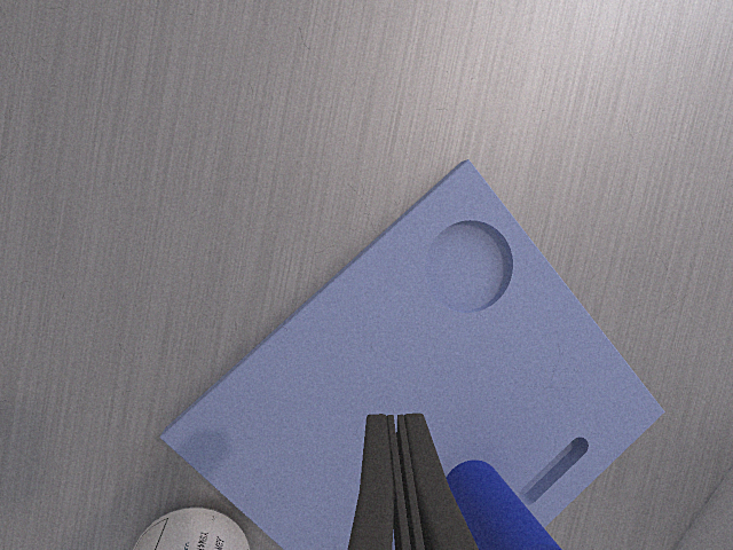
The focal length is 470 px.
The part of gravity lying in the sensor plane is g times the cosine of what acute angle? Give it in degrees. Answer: 78 degrees
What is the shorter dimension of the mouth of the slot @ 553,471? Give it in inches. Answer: 0.4 inches
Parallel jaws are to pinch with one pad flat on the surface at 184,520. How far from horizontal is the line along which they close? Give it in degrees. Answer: 0 degrees
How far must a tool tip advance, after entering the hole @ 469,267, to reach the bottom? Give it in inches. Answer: 0.2 inches
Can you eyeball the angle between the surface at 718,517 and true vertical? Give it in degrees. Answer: 0 degrees
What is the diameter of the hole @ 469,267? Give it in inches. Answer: 1.7 inches
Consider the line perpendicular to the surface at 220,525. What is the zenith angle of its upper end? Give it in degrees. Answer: 90 degrees
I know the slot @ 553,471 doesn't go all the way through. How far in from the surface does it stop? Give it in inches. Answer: 0.3 inches
